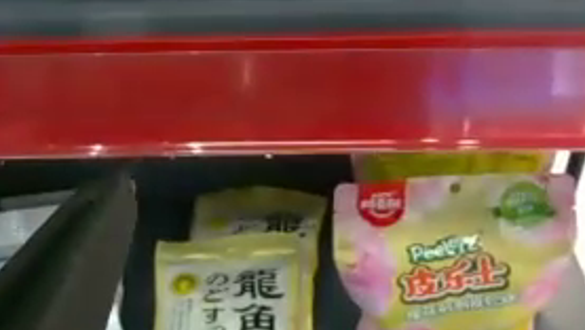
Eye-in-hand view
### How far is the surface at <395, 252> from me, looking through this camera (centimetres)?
49.2 cm

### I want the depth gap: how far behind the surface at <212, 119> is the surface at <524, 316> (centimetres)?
25.7 cm

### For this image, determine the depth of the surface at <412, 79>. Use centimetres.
26.1 cm

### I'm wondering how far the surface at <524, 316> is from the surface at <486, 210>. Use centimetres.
11.1 cm

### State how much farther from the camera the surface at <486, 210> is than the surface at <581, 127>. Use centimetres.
21.9 cm

